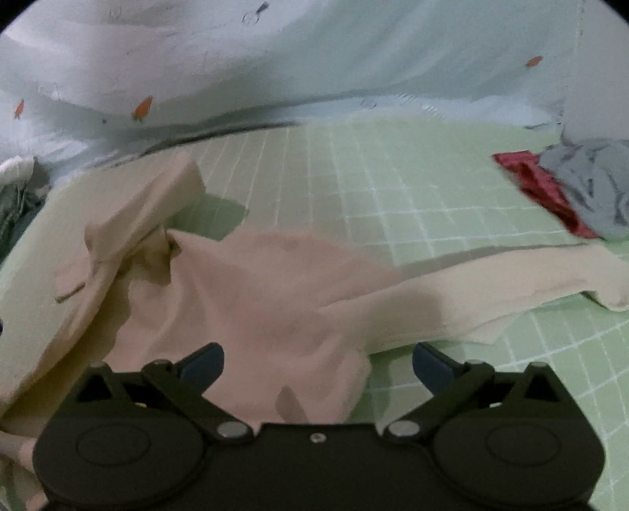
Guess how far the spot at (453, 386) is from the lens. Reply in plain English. The camera is separated from the spot at (453, 386) by 7.1 cm.
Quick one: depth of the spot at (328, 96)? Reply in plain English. Relative to the camera, the spot at (328, 96) sits at a depth of 47.3 cm.
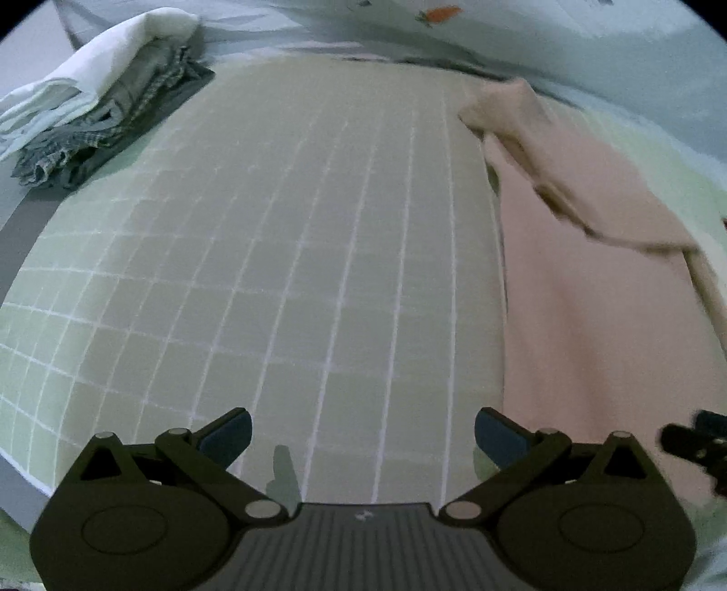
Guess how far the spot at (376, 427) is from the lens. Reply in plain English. The camera is separated from the spot at (376, 427) by 18.5 cm.
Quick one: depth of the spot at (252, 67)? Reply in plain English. Relative to the camera, the spot at (252, 67) sits at a depth of 43.2 cm.
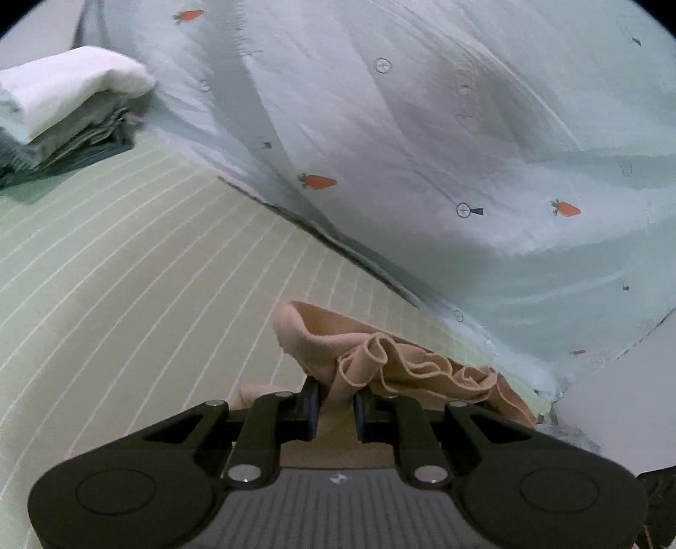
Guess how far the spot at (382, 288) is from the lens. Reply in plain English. The camera is separated from the spot at (382, 288) by 62.3 cm.
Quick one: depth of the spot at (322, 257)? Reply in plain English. Relative to the camera, the spot at (322, 257) sits at a depth of 57.6 cm.
